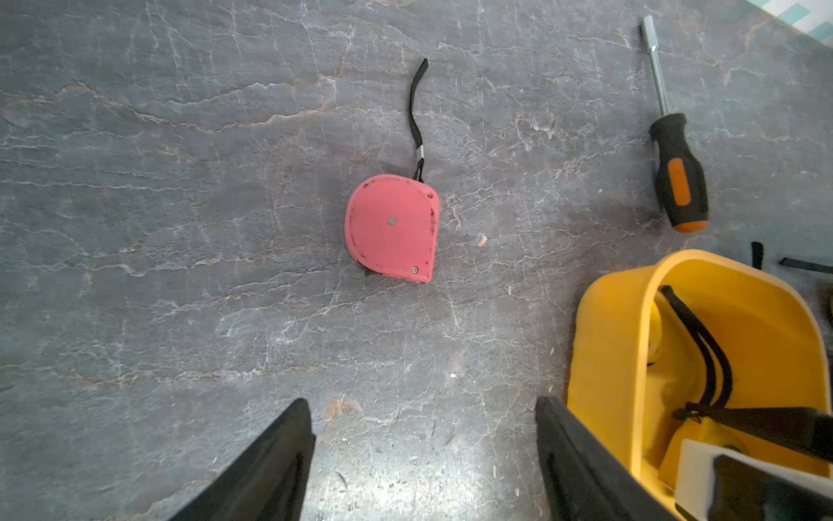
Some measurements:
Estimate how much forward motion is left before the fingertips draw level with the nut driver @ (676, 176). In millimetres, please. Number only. 181
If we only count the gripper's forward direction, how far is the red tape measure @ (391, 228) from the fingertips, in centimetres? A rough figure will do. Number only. 10
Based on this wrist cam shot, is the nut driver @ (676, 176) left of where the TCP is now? nope
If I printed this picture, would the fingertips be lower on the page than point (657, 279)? yep
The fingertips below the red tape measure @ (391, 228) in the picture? yep
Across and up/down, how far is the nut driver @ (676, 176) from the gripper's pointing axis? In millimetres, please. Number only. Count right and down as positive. (213, -31)
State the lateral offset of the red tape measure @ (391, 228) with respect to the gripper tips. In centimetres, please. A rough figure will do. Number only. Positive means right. -2
